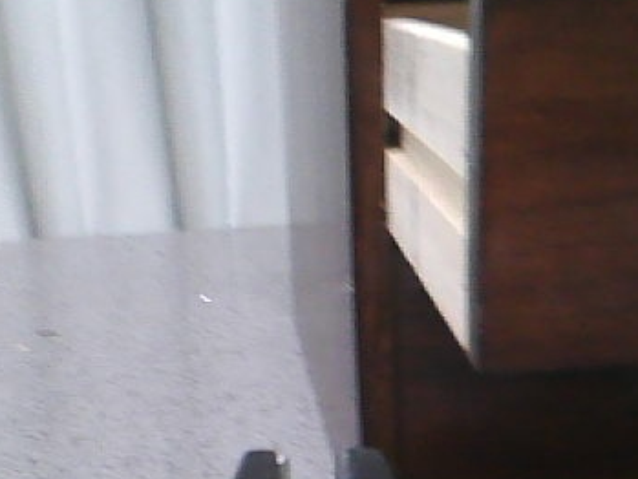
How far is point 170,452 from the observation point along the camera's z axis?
394 millimetres

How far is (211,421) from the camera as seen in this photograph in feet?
1.386

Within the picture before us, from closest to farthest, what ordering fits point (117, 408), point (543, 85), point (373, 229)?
1. point (543, 85)
2. point (373, 229)
3. point (117, 408)

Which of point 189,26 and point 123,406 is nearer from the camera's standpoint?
point 123,406

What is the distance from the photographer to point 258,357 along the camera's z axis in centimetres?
49.9

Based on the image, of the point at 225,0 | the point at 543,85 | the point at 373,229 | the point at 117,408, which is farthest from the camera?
the point at 225,0

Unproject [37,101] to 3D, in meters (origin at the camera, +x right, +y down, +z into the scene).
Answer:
(-0.237, -0.116, 0.761)

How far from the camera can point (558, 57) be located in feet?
0.521

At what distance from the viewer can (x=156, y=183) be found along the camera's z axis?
2.585 ft

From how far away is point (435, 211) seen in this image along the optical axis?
0.680ft

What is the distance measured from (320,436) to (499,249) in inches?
9.93

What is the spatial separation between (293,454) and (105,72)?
18.38 inches

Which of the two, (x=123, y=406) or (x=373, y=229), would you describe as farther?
(x=123, y=406)

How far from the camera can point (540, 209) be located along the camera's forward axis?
16.6cm

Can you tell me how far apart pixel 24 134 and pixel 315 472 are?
508 mm

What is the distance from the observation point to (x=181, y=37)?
0.762m

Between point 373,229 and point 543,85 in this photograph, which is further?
point 373,229

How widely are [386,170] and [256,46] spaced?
0.522 m

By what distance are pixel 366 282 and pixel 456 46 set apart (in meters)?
0.111

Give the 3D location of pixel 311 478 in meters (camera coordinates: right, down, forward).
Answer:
(-0.003, 0.098, 0.368)

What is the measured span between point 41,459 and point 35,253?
379 millimetres

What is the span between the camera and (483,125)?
16.1cm

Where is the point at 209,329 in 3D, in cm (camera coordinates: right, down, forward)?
(-6.7, 5.5, 54.8)
